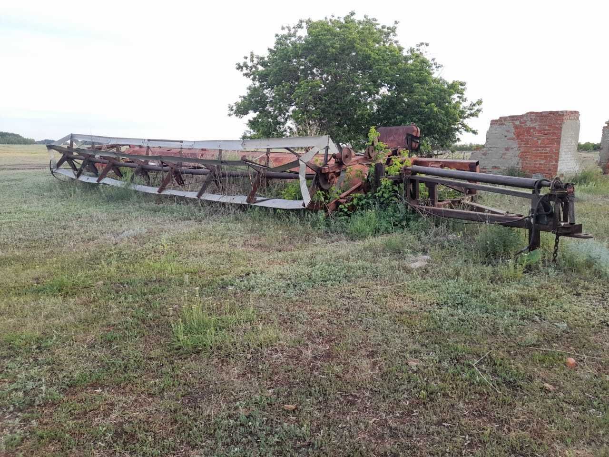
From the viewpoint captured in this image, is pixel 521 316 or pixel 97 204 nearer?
pixel 521 316

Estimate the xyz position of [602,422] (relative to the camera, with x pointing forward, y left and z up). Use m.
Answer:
(2.33, -1.54, -1.00)

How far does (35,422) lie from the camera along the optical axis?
2438mm

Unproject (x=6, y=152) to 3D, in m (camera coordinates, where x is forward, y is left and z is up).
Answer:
(35.34, 23.37, 5.96)

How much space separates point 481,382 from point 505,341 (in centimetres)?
66

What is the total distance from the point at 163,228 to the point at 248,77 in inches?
653

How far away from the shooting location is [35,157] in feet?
98.2

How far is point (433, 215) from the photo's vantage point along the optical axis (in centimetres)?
633

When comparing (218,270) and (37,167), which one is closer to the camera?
(218,270)

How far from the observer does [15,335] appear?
11.0ft

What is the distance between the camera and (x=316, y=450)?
220cm

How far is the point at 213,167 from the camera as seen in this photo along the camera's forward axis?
9008 mm

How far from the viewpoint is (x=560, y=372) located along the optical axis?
111 inches

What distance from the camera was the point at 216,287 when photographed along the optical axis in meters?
4.40

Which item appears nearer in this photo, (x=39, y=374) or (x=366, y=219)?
(x=39, y=374)

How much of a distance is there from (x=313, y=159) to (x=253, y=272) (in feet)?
10.1

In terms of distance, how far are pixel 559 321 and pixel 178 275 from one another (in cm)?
357

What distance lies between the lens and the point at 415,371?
2846 mm

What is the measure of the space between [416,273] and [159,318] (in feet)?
8.42

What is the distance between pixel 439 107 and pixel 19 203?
50.5 ft

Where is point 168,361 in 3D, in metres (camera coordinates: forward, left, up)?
(3.04, 0.92, -0.90)

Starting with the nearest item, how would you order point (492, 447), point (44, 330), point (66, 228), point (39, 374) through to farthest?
point (492, 447) < point (39, 374) < point (44, 330) < point (66, 228)

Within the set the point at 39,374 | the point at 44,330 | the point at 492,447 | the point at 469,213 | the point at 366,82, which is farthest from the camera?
the point at 366,82
